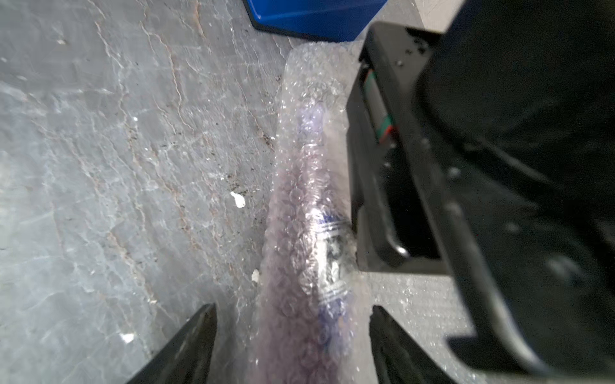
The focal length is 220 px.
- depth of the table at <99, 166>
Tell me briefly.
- 11.8 centimeters, roughly.
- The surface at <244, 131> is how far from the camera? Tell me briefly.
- That's 17.1 centimeters.
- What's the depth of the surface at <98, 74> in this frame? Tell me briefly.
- It's roughly 12.8 centimeters from the lens.
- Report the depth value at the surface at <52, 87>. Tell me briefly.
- It's about 11.5 centimeters away.
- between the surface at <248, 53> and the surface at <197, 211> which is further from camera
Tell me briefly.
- The surface at <248, 53> is further away.
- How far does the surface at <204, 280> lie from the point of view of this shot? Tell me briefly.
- Close to 13.1 centimeters.
